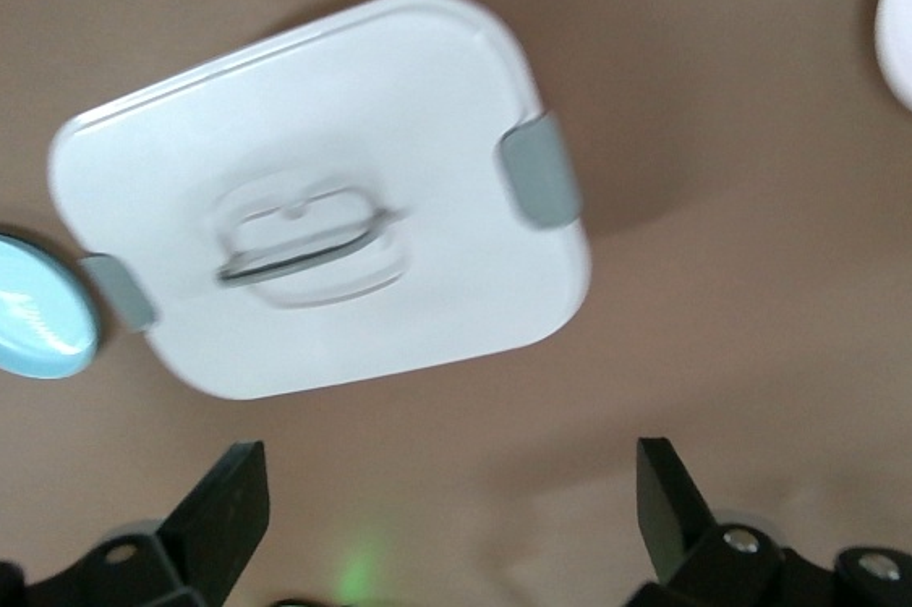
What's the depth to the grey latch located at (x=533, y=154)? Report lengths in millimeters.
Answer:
Approximately 353 millimeters
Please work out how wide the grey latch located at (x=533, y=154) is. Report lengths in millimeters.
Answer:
Approximately 36 millimeters
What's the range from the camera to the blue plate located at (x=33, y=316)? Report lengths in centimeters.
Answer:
Approximately 68.7 centimeters
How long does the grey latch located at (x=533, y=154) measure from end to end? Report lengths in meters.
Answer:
Approximately 0.065 meters
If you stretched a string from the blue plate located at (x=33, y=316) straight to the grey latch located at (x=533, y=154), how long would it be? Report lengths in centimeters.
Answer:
Approximately 64.3 centimeters
